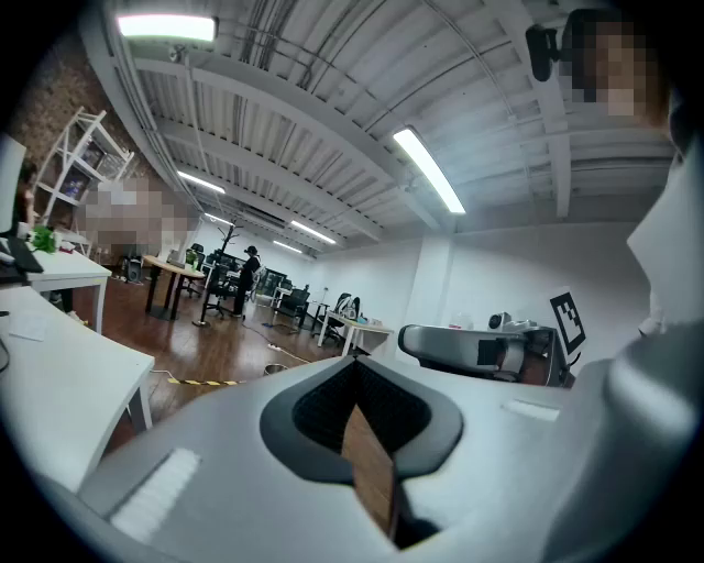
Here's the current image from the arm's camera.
Which one is less deep in the scene, the spot at pixel (395, 266) or the spot at pixel (323, 357)?
the spot at pixel (323, 357)

What's the z-distance of the spot at pixel (388, 254) from the camera?
roughly 3.83 metres

Distance of the spot at pixel (481, 290) from the lens?
roughly 2.04 metres

